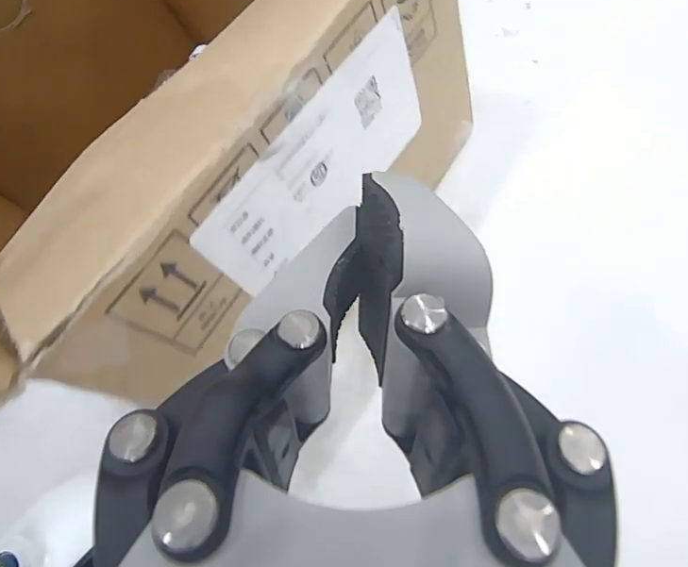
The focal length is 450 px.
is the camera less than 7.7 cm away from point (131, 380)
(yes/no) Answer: No.
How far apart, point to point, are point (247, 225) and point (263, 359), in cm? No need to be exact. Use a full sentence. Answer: From point (247, 225) to point (263, 359) it is 10 cm.
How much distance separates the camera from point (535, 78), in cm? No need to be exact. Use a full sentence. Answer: The range from the camera to point (535, 78) is 30 cm.
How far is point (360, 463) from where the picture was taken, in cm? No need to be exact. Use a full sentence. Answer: By my estimate, point (360, 463) is 25 cm from the camera.
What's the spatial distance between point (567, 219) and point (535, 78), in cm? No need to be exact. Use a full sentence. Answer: The segment joining point (567, 219) and point (535, 78) has a length of 12 cm.
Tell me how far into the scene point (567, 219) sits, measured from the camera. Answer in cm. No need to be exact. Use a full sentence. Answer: Point (567, 219) has a depth from the camera of 26 cm.
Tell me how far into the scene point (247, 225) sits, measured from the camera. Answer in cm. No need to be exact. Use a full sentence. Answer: In camera coordinates, point (247, 225) has a depth of 17 cm.
